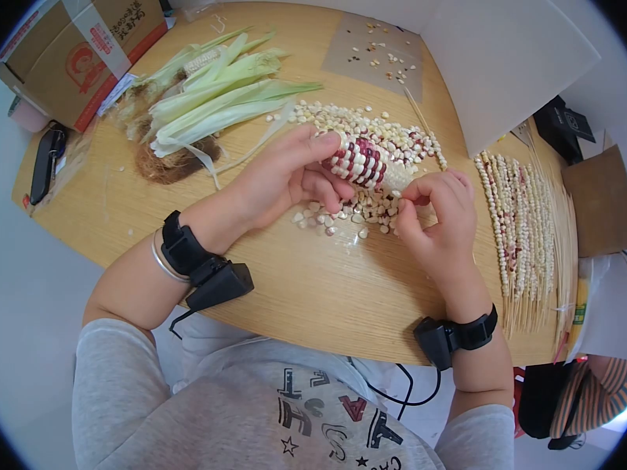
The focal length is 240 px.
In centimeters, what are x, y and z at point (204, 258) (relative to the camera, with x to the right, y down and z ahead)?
(-10.2, 2.1, 20.9)

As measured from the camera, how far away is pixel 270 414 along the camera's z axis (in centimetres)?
16.1

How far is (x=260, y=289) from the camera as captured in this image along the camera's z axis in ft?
0.840

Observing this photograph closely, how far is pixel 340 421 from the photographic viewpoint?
20.2 centimetres

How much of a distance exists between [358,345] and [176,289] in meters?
0.207

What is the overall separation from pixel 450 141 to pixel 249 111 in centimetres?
29.7

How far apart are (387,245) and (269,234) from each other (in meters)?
0.137

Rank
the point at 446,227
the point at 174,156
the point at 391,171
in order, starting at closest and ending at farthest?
1. the point at 446,227
2. the point at 391,171
3. the point at 174,156

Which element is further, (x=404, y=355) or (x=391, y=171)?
(x=404, y=355)

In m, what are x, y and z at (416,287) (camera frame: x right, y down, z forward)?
(0.126, 0.064, 0.271)

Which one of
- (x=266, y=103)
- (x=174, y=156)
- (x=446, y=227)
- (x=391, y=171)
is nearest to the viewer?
(x=446, y=227)

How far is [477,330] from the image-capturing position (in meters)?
0.203

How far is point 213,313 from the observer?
0.810ft

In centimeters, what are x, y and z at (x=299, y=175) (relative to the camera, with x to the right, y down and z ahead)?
(-1.4, -5.9, 23.4)

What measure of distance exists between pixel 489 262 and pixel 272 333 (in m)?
0.318

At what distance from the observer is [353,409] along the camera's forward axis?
0.684ft

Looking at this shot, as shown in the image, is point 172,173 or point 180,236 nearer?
point 180,236

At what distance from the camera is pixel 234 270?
0.209 metres

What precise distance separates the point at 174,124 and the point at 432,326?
36.7cm

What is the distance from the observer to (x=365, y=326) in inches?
10.21

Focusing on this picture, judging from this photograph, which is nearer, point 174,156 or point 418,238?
point 418,238

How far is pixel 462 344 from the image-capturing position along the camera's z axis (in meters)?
0.217

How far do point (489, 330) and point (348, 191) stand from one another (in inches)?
8.76
